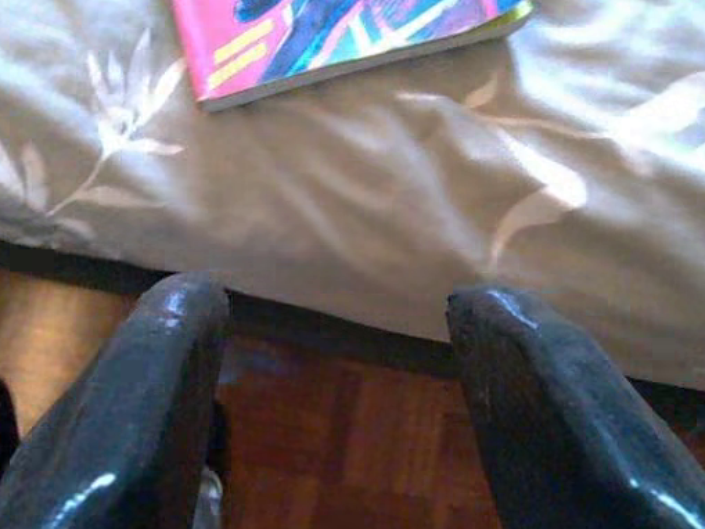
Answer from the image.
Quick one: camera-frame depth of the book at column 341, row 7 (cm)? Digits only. 23.3
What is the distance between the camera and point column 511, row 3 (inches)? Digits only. 9.1
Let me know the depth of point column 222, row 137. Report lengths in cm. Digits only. 24.5
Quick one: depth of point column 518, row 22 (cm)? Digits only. 24.2
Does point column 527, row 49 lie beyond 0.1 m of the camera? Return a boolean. true
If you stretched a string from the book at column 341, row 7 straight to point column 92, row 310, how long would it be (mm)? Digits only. 538
